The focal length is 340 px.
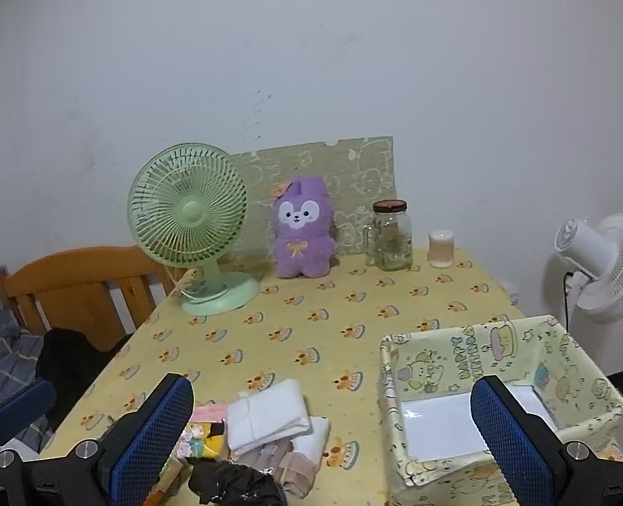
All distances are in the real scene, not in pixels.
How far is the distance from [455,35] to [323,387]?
0.791m

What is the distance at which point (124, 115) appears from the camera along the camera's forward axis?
74.1 cm

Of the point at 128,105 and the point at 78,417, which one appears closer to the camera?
the point at 78,417

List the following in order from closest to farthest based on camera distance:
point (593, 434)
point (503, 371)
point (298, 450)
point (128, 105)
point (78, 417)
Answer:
point (593, 434) < point (298, 450) < point (503, 371) < point (78, 417) < point (128, 105)

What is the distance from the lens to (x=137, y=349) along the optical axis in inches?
21.01

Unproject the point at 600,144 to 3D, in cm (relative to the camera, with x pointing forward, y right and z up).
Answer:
(64.7, 79.6, 33.2)

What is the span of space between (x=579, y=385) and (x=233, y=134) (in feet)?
2.595

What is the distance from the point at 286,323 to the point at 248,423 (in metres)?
0.261

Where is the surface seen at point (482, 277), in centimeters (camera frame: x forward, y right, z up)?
(61.1, 34.1, -4.3)

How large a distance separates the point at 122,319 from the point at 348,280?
0.740 meters

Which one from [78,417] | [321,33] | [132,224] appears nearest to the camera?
[78,417]

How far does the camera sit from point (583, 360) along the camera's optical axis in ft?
0.718

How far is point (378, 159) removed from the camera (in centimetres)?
74.6

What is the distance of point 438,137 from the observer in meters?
0.713

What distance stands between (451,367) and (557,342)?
118mm

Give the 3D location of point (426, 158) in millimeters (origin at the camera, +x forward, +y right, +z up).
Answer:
(733, 263, 226)

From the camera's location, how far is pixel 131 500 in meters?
0.058

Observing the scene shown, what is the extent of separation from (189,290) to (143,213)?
0.755ft

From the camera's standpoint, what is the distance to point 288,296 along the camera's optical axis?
2.147 ft

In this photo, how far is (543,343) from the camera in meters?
0.292

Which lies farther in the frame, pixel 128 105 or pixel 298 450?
pixel 128 105

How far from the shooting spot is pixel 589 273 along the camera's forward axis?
0.602 metres

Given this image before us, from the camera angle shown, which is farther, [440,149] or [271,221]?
[271,221]
